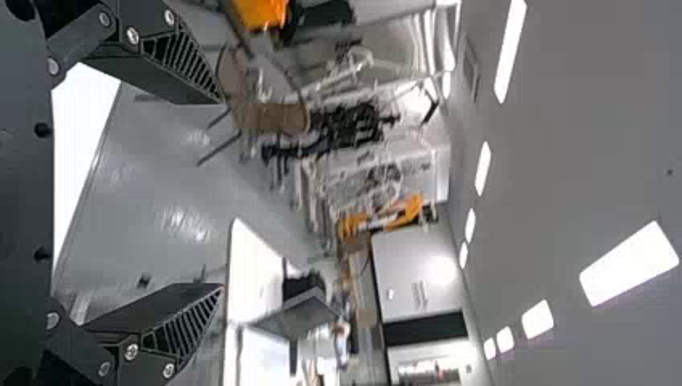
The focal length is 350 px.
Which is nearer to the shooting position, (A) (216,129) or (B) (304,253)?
(A) (216,129)

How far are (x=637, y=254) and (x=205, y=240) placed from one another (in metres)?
2.922

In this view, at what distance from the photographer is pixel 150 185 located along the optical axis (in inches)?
72.11

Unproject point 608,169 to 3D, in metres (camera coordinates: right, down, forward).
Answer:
(1.996, -0.167, 2.627)

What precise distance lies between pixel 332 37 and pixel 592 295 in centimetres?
433.6

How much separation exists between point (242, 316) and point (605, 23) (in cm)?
301.8

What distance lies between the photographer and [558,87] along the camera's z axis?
3.105 metres

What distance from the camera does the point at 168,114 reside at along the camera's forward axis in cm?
210.3

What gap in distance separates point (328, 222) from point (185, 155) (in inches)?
138.27

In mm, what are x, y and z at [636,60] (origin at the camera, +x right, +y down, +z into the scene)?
(1878, -851, 2240)

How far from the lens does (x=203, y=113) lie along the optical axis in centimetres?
251.2

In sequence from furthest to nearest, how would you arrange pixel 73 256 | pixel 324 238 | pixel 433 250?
pixel 433 250 → pixel 324 238 → pixel 73 256

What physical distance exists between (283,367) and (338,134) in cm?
240.0

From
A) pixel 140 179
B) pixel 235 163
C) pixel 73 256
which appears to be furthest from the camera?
pixel 235 163

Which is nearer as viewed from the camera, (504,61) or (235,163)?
(235,163)

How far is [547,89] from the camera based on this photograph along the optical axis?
129.06 inches

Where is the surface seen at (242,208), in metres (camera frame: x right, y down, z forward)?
(-0.837, 0.135, 2.818)

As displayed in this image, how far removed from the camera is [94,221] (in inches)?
57.05

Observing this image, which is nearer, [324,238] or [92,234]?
[92,234]

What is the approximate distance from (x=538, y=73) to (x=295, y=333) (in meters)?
3.437

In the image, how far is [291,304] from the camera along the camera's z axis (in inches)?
38.97

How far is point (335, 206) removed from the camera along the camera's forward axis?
5.737 metres

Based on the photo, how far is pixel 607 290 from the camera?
2.750 metres
